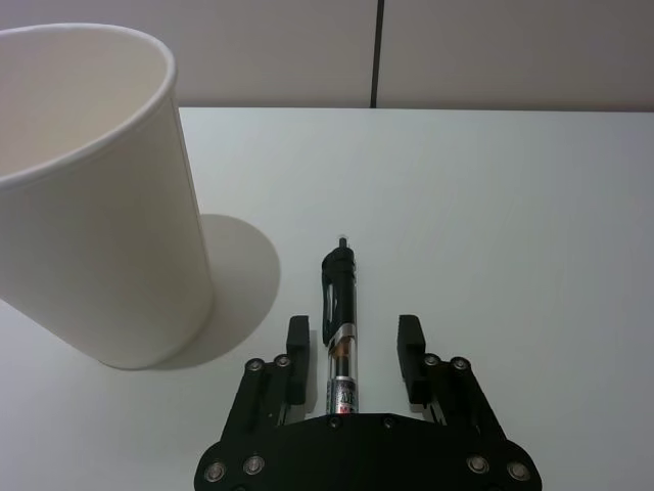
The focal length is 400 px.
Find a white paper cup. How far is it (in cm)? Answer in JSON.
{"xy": [93, 195], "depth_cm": 9.8}
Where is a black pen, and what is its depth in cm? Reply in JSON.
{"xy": [339, 292], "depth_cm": 18.6}
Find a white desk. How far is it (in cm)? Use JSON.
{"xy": [511, 205], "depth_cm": 23.9}
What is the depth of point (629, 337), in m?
0.183
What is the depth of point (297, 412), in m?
0.168
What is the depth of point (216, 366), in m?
0.175
